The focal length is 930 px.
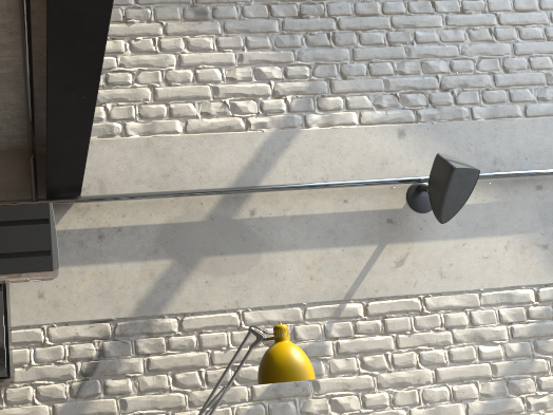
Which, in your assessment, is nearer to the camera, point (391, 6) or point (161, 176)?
point (161, 176)

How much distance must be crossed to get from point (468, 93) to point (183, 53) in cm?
135

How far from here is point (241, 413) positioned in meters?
3.91

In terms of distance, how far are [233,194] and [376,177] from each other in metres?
0.66

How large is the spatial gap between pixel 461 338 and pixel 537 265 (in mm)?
508

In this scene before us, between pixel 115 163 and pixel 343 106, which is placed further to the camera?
pixel 343 106

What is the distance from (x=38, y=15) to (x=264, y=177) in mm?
1729

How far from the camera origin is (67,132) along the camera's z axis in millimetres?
2973

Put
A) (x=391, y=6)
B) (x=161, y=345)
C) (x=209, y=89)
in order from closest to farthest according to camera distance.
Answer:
(x=161, y=345) < (x=209, y=89) < (x=391, y=6)

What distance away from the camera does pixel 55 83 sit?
8.22ft

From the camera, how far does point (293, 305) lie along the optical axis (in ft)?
13.3

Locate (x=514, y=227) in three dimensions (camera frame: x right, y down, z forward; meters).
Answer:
(1.08, 0.09, 4.37)

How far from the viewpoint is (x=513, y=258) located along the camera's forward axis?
4339 mm

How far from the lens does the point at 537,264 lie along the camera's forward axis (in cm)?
436

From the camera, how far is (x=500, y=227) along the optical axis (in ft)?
14.3

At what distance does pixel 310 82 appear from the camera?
14.1ft

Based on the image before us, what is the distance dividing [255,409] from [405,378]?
2.21 feet

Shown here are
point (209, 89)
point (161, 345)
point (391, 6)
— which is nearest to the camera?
point (161, 345)

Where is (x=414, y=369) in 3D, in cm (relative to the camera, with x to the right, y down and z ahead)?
(59, 69, 413)

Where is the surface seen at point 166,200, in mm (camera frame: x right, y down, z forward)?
(-477, -32, 4011)

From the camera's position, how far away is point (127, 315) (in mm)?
3872

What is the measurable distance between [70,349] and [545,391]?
2.08 m
